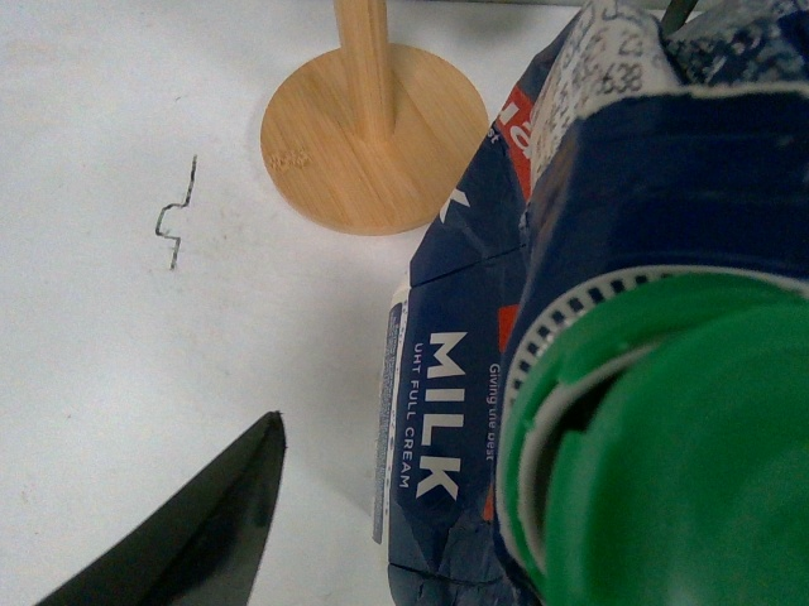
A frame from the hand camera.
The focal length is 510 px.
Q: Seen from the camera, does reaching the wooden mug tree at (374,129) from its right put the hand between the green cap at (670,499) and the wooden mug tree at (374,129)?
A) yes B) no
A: A) yes
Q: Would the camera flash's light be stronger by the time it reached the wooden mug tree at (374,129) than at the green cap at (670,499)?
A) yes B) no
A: B) no
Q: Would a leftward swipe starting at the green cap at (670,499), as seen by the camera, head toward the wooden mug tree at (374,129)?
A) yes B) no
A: A) yes
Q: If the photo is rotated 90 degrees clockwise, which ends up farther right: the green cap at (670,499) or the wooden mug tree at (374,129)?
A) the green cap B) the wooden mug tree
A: B) the wooden mug tree
